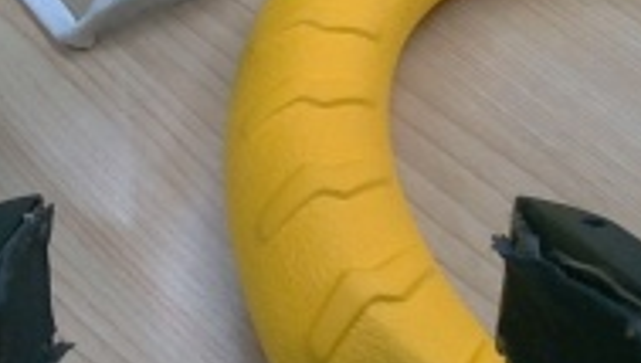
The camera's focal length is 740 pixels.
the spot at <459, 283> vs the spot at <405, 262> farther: the spot at <459, 283>
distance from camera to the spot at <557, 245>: 0.092 metres
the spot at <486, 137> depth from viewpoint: 0.219 metres
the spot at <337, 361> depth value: 0.135 metres
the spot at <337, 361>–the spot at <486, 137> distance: 0.105 metres
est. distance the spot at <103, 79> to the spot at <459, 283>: 0.126 metres
